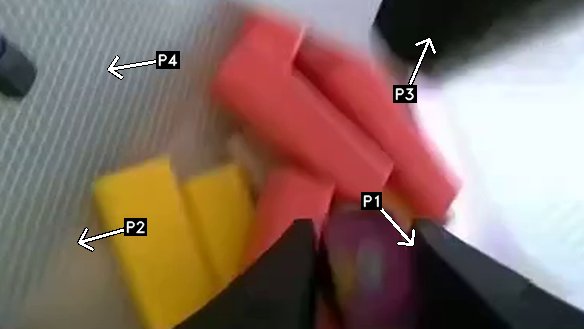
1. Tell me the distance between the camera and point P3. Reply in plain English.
Point P3 appears at a camera distance of 84 mm.
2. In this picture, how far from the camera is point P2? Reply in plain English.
The picture puts point P2 at a depth of 164 mm.
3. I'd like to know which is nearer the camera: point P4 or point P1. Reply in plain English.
Comparing point P4 and point P1, the smaller distance from the camera belongs to point P1.
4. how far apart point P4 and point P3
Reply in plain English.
The distance separating point P4 and point P3 is roughly 131 mm.
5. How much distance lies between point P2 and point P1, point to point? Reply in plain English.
A straight line from point P2 to point P1 would be 113 mm long.
